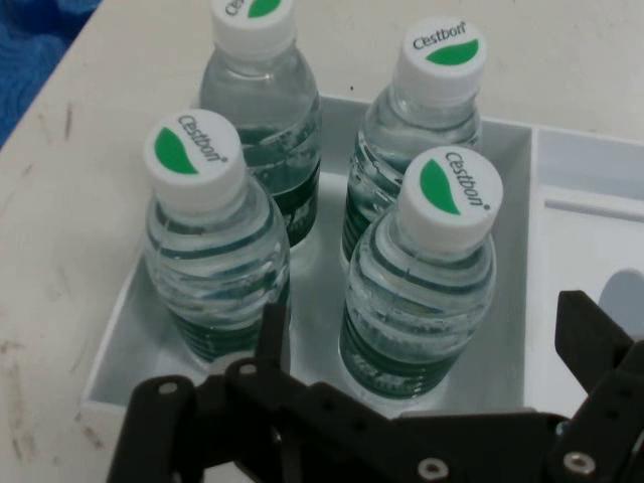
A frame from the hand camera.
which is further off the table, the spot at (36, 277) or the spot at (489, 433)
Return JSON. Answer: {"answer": "spot at (489, 433)"}
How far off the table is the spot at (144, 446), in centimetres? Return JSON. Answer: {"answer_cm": 23.2}
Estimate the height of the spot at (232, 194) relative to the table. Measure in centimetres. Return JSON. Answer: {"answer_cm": 17.7}
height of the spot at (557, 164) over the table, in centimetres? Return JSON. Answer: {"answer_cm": 5.4}
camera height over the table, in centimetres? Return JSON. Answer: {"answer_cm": 34.6}
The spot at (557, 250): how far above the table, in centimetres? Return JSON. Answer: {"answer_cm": 7.7}
